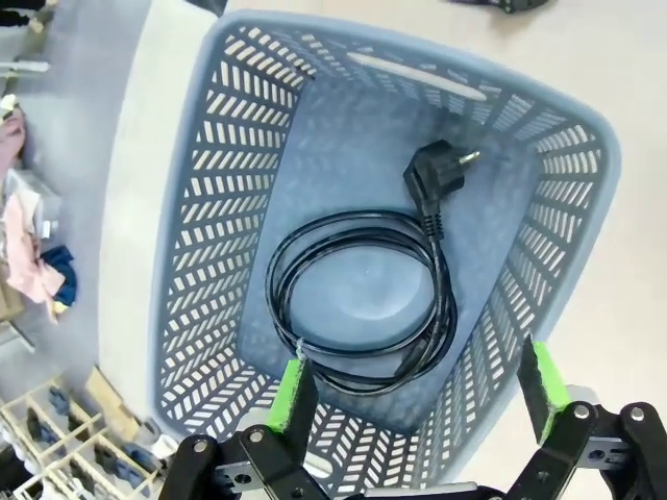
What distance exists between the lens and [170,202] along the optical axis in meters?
0.21

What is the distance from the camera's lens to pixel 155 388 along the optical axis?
263 millimetres

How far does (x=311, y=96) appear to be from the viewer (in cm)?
29.0

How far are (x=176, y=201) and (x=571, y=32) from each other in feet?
1.03

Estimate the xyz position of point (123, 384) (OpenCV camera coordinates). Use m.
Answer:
(-1.264, 0.769, 1.927)

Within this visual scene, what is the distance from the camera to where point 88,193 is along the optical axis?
5.434 ft

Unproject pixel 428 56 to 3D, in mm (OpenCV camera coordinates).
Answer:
(43, -91, 153)

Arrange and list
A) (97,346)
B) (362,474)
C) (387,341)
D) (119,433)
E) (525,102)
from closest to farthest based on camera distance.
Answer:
(525,102) < (362,474) < (387,341) < (97,346) < (119,433)

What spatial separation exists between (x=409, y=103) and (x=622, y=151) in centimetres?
17.6

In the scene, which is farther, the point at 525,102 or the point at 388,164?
the point at 388,164

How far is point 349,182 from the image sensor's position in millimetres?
298

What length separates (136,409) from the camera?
1949 mm

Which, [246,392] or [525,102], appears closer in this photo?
[525,102]

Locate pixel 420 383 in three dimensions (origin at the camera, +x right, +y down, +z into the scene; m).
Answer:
(0.076, 0.114, 0.319)

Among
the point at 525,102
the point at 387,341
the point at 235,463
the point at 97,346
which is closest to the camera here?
the point at 235,463

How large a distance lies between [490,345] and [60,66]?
2450 mm

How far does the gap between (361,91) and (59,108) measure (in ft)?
7.22

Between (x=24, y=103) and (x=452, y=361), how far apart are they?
2.84m

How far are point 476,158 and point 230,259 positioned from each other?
0.688ft

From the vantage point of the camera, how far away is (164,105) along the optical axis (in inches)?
54.64

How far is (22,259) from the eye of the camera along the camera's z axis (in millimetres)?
1612

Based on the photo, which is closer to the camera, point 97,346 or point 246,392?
point 246,392

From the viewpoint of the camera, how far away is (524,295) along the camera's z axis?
0.20 meters
